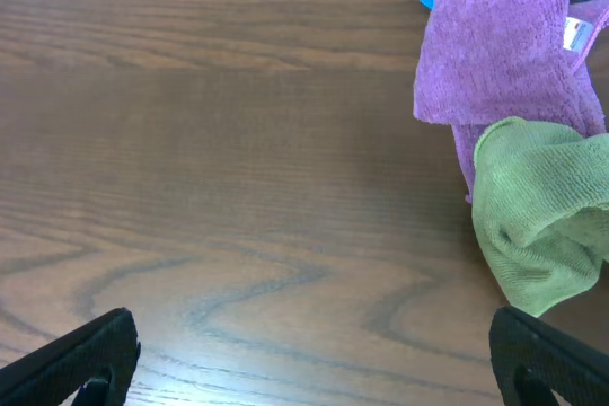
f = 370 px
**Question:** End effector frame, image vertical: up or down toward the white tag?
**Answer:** Up.

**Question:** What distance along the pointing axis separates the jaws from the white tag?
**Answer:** 229 mm.

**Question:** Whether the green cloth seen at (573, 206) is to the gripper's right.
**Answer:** Yes.

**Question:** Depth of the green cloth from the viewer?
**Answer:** 189 mm.

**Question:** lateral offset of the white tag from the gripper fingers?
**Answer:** 200 mm to the right.

